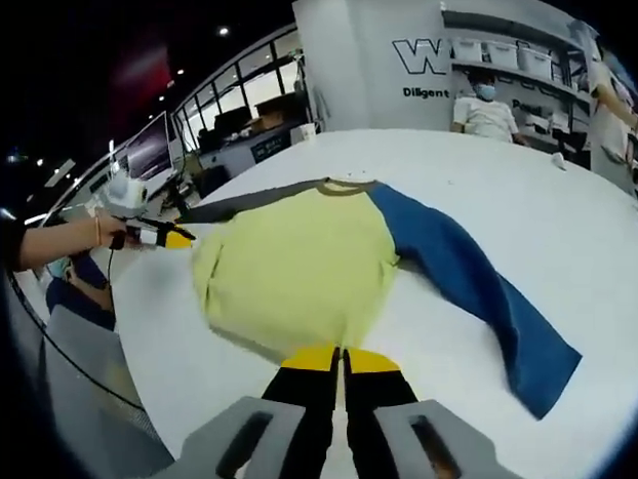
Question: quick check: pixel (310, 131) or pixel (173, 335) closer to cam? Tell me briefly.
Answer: Pixel (173, 335) is in front.

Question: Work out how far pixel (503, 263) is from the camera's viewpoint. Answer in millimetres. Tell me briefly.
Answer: Somewhere near 193 millimeters.

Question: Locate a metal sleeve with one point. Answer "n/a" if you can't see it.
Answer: n/a

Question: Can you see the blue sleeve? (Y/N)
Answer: Y.

